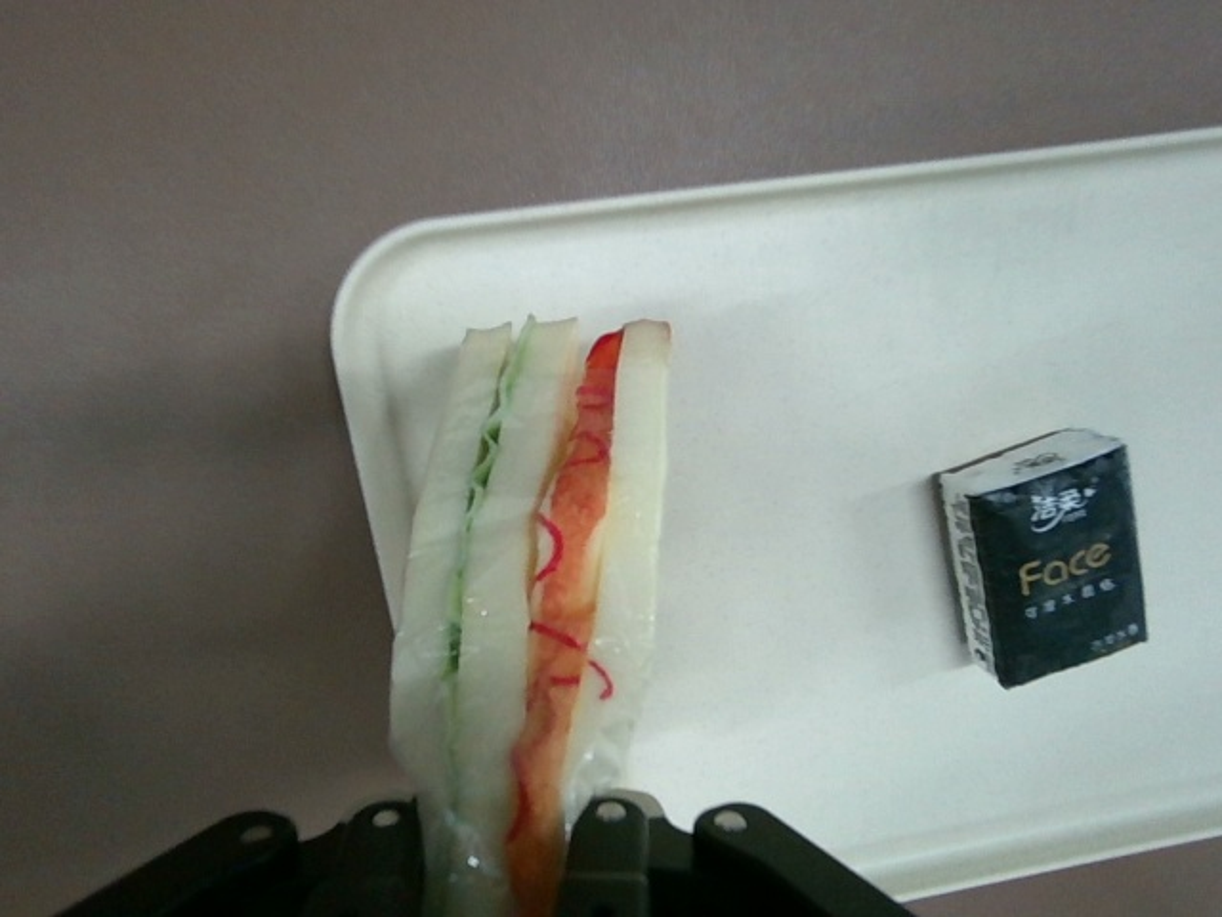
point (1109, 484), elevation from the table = 36 mm
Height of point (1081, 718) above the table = 0 mm
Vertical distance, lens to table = 233 mm
